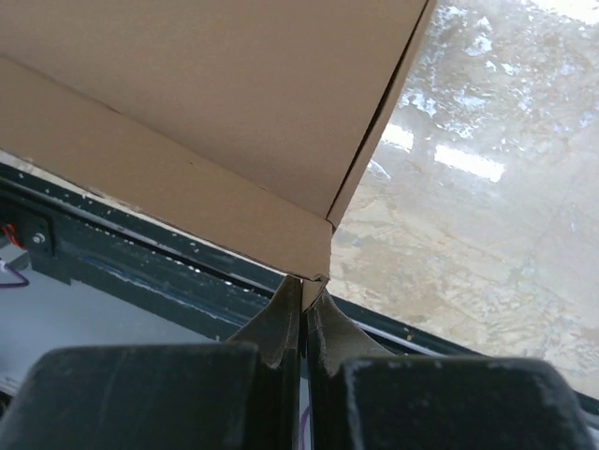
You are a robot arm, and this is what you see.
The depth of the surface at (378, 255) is 14.8 in.
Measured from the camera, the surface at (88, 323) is 23.0 in away.
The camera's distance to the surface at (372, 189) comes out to 13.4 in.
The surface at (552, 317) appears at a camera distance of 14.2 in.
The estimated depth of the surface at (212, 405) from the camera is 1.2 in.
